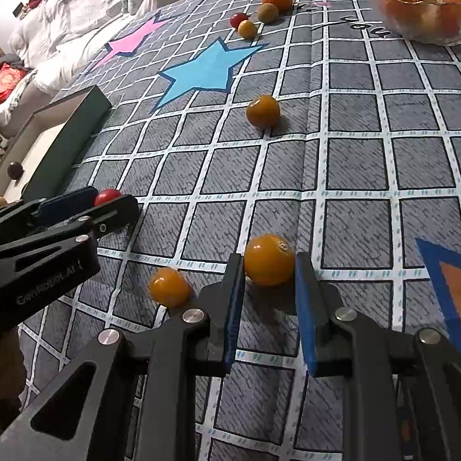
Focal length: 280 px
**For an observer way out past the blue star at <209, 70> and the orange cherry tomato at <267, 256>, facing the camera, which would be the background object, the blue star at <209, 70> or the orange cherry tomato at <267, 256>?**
The orange cherry tomato.

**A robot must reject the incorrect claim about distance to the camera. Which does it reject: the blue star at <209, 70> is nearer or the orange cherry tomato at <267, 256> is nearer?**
The blue star is nearer.

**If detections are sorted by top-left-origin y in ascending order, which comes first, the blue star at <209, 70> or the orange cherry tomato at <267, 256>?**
The blue star.

